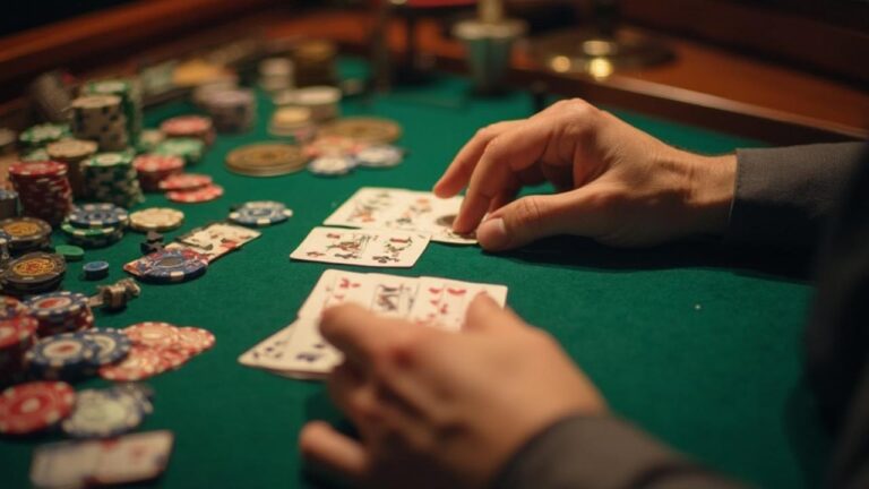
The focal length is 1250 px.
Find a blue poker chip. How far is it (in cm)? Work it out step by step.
Pixel: (103, 414)
Edges: (61, 422), (140, 408)
Size in the image = √((140 − 61)² + (422 − 408)²) = 80 px
Physical size ≈ 3.8 cm
Depth = focal length × physical size ÷ size in the image = 1250 × 3.8 ÷ 80 = 59.4 cm
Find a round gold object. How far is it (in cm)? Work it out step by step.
Pixel: (363, 129)
Edges: (320, 128), (401, 131)
Size in the image = √((401 − 320)² + (131 − 128)²) = 81 px
Physical size ≈ 6.3 cm
Depth = focal length × physical size ÷ size in the image = 1250 × 6.3 ÷ 81 = 97.2 cm
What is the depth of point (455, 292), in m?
0.677
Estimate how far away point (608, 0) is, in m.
1.082
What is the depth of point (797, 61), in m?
1.046
